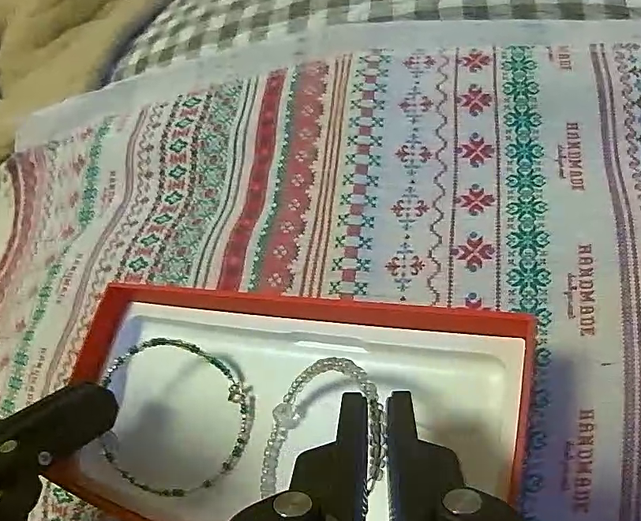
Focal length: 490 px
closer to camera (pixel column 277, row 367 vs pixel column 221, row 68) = pixel column 277, row 367
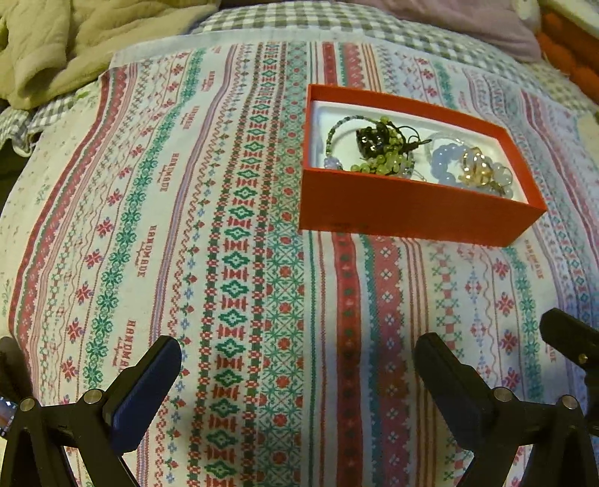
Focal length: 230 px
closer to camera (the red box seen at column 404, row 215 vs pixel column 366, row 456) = pixel column 366, row 456
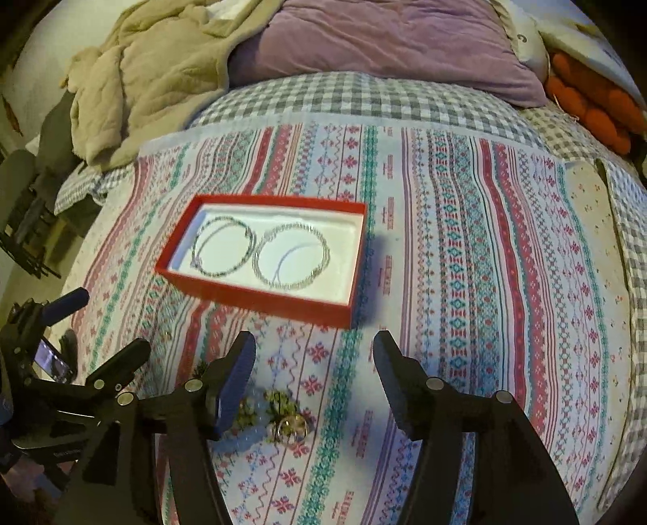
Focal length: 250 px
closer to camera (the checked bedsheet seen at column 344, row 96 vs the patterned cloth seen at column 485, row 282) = patterned cloth
